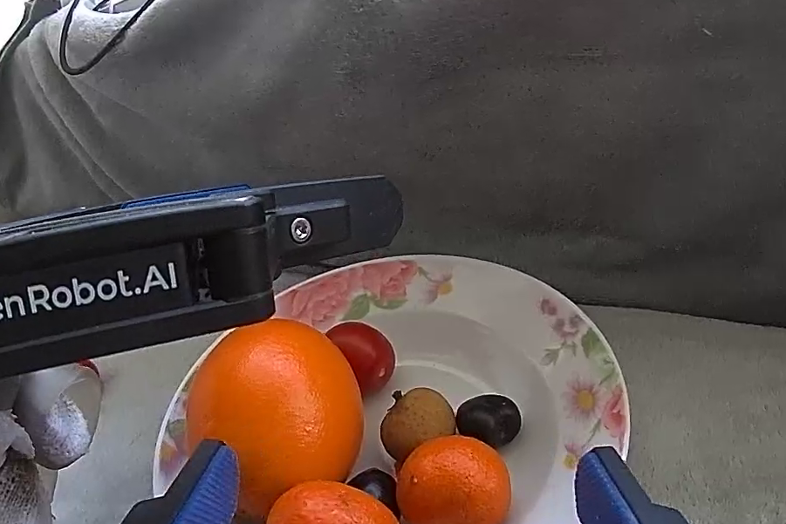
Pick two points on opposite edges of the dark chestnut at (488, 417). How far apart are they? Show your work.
Real span ≈ 2.4 cm
Endpoints: (460, 406), (519, 430)
Span in pixels = √((519 - 460)² + (430 - 406)²) = 64 px
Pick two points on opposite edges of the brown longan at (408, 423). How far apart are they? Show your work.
Real span ≈ 2.8 cm
Endpoints: (381, 440), (446, 400)
Span in pixels = √((446 - 381)² + (440 - 400)²) = 76 px
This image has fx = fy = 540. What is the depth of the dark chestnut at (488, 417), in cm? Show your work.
Depth = focal length · real span / span in pixels = 540 · 2.4 / 64 = 20.2 cm
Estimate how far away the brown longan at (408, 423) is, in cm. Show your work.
Depth = focal length · real span / span in pixels = 540 · 2.8 / 76 = 19.9 cm
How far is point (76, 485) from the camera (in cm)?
22.1
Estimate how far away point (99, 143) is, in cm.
31.9
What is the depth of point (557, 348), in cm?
20.5
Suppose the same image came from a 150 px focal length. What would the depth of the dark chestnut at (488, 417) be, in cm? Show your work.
Depth = focal length · real span / span in pixels = 150 · 2.4 / 64 = 5.6 cm
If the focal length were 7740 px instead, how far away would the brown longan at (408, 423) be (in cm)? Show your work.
Depth = focal length · real span / span in pixels = 7740 · 2.8 / 76 = 285.2 cm
